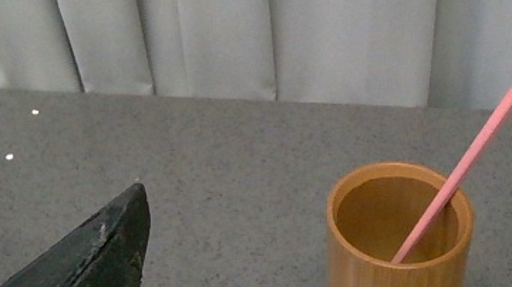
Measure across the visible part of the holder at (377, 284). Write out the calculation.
Physical size ≈ 7.3 cm
Endpoints: (329, 284), (461, 284)
Size in the image = 461 − 329 = 132 px
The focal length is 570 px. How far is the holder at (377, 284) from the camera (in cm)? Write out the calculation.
Depth = focal length × physical size ÷ size in the image = 570 × 7.3 ÷ 132 = 31.5 cm
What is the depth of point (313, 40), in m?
0.62
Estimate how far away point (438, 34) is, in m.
0.63
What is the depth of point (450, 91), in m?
0.67
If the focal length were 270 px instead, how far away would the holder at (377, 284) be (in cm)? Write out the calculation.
Depth = focal length × physical size ÷ size in the image = 270 × 7.3 ÷ 132 = 14.9 cm
